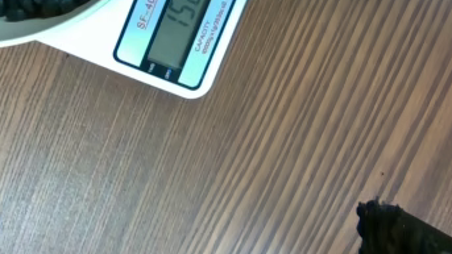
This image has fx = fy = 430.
If I wanted my jaws lined up with the scale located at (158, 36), how far would I slide sideways (inches)? Answer: The sideways correction needed to align the end effector with the scale is 0.3 inches to the left.
Does the TCP fall short of the scale after 10 inches along its heading? Answer: no
